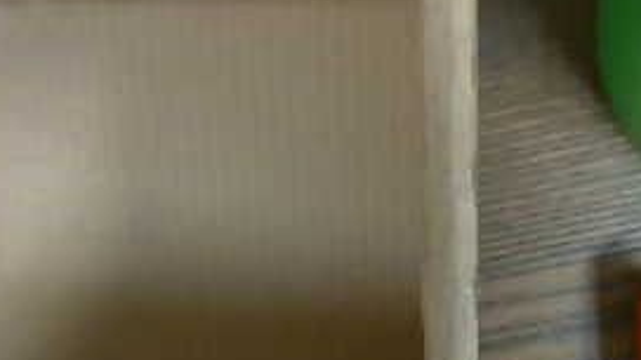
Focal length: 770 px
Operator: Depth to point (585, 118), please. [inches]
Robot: Point (585, 118) sits about 7.1 in away.
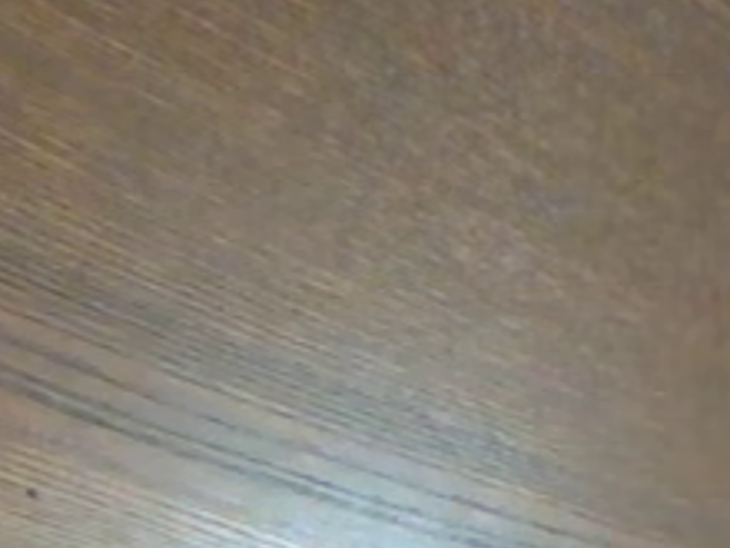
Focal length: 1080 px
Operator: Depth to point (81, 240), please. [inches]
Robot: Point (81, 240) sits about 10.1 in away.
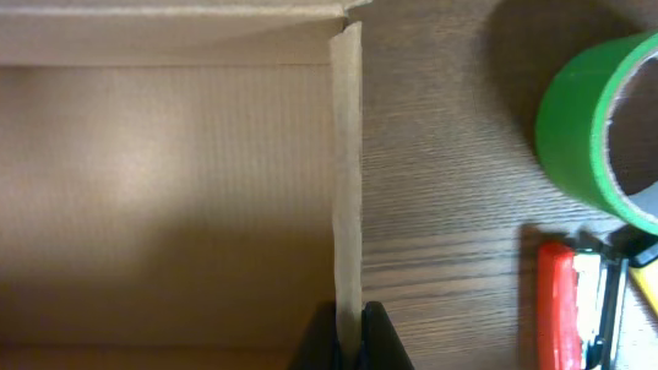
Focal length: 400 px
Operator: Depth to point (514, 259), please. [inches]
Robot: Point (514, 259) sits about 8.5 in away.
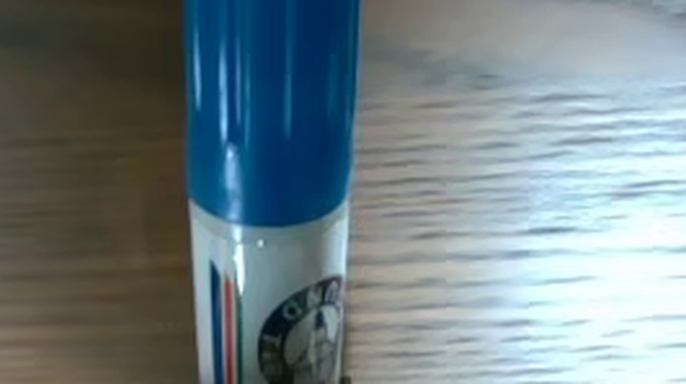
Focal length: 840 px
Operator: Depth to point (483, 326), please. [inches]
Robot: Point (483, 326) sits about 3.9 in away.
